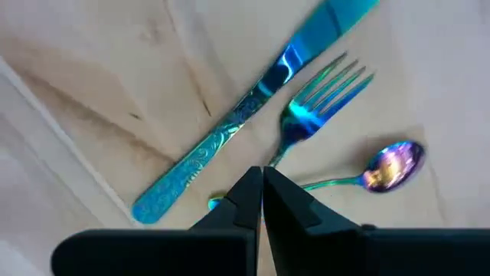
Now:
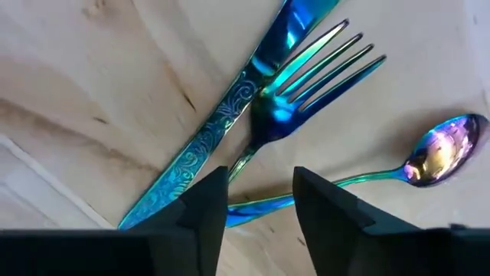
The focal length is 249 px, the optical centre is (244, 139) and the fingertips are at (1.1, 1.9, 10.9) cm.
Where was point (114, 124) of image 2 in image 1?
[145, 120]
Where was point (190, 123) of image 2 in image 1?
[204, 125]
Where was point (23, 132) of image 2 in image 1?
[72, 121]
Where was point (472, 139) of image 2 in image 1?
[415, 160]
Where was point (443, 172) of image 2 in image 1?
[392, 183]
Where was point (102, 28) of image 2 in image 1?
[150, 48]
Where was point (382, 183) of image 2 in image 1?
[346, 187]
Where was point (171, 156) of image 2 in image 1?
[186, 149]
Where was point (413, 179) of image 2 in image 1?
[369, 186]
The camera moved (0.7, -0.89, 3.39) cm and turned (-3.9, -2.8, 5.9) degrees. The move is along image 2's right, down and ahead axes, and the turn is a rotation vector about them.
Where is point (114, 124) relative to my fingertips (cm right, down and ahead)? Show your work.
Same point in image 1: (145, 120)
Lens distortion: small
Without the rotation = (145, 120) rotated by (3.9, 2.8, -5.9) degrees = (156, 113)
Shift in x = 156 - 114 = 42 px
Pixels from centre = 156 - 244 = -88 px
Depth = (focal length × move right - pixels from centre × move ahead) / shift = (249 × 0.7 - (-88) × 3.39) / 42 = (174.3 - (-298.32)) / 42 = 472.62 / 42 = 11.3 cm
Right of the camera = (x - centre x) × depth / focal length = (114 - 244) × 11.3 / 249 = -5.9 cm
Down from the camera = (y - centre y) × depth / focal length = (124 - 139) × 11.3 / 249 = -0.7 cm
From the fingertips = (right, down, depth) - fingertips = (-5.9, -0.7, 11.3) - (1.1, 1.9, 10.9) = (-7.0, -2.6, 0.4) cm
Would the fingertips close on that exact spot? no
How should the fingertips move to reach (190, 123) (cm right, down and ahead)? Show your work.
Same point in image 1: (204, 125)
Lens distortion: small
Without the rotation = (204, 125) rotated by (3.9, 2.8, -5.9) degrees = (214, 112)
Shift in x = 214 - 190 = 24 px
Pixels from centre = 214 - 244 = -30 px
Depth = (focal length × move right - pixels from centre × move ahead) / shift = (249 × 0.7 - (-30) × 3.39) / 24 = (174.3 - (-101.7)) / 24 = 276 / 24 = 11.5 cm
Right of the camera = (x - centre x) × depth / focal length = (190 - 244) × 11.5 / 249 = -2.5 cm
Down from the camera = (y - centre y) × depth / focal length = (123 - 139) × 11.5 / 249 = -0.7 cm
From the fingertips = (right, down, depth) - fingertips = (-2.5, -0.7, 11.5) - (1.1, 1.9, 10.9) = (-3.6, -2.6, 0.6) cm
Would the fingertips close on that exact spot? no
